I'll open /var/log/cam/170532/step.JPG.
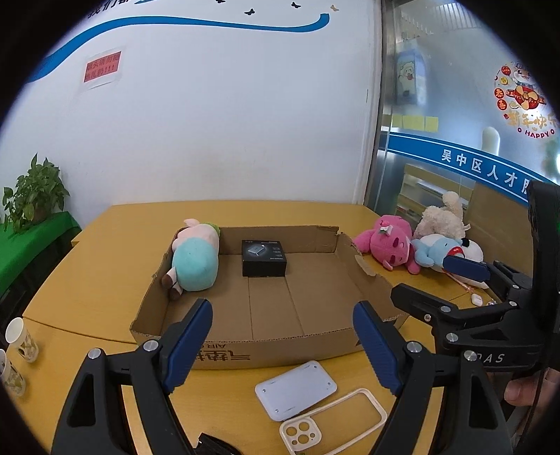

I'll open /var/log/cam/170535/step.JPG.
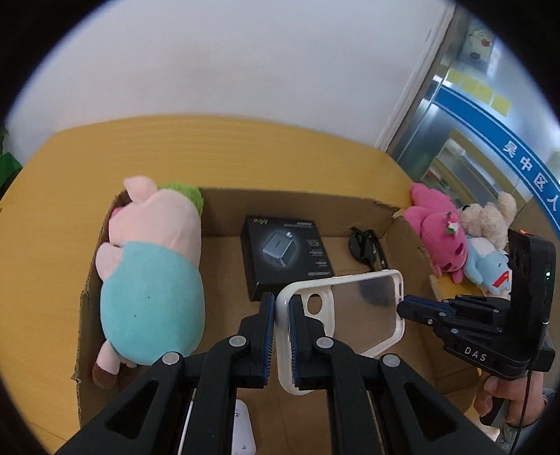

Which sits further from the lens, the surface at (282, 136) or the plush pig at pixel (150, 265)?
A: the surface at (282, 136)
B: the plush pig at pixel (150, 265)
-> A
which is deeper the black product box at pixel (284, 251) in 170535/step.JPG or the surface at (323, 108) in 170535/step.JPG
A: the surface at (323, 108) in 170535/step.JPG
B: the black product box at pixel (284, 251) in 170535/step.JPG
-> A
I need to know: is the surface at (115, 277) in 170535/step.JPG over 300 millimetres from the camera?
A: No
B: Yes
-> A
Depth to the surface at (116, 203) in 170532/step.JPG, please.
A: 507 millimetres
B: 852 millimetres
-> B
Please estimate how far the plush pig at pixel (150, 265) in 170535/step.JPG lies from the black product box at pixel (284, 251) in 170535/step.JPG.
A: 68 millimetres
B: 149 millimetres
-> B
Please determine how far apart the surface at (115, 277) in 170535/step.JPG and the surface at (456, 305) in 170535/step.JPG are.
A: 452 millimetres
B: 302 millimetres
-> B
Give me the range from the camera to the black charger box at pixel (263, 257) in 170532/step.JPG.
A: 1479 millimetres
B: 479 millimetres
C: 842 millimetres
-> B
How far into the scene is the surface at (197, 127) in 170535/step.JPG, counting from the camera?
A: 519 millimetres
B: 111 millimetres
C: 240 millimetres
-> A
